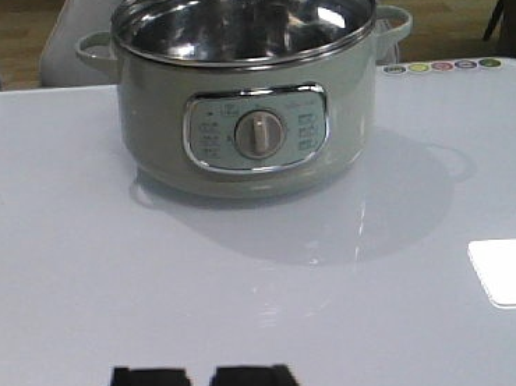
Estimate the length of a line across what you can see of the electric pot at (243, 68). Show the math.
Real size ≈ 25.1 cm
Opposite edges: (112, 21), (369, 129)
Size in pixels = √((369 − 112)² + (129 − 21)²) = 279 px
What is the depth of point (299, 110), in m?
0.547
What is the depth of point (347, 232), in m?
0.579
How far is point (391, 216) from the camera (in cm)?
59.4
